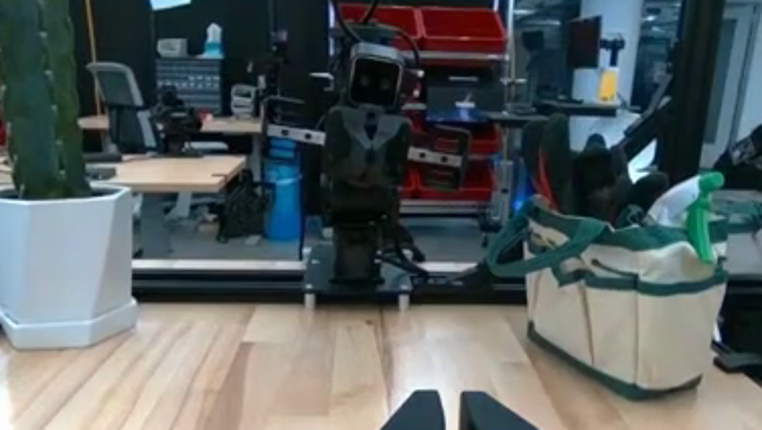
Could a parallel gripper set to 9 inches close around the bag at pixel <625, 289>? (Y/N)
Y

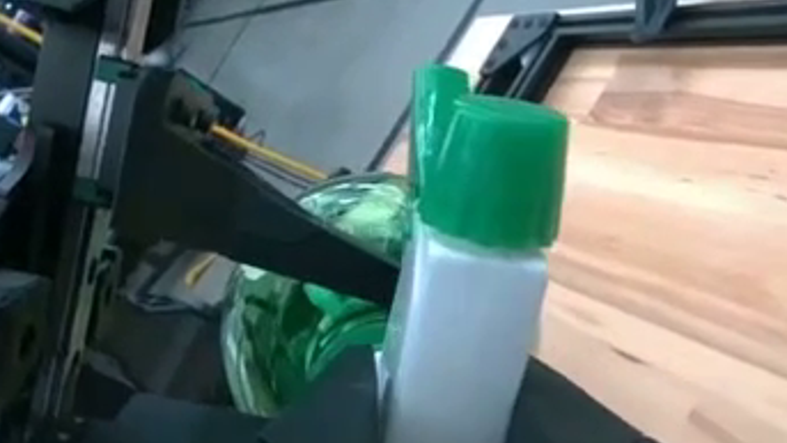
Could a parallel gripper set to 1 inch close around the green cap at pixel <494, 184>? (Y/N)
Y

